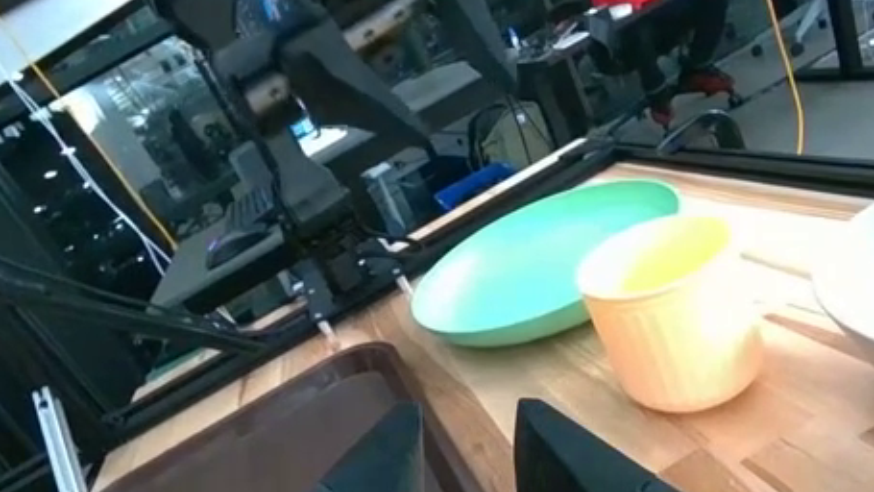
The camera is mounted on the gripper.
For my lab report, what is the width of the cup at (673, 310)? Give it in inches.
3.1 inches
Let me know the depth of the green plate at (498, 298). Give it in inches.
23.7 inches
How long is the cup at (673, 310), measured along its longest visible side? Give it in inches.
4.5 inches
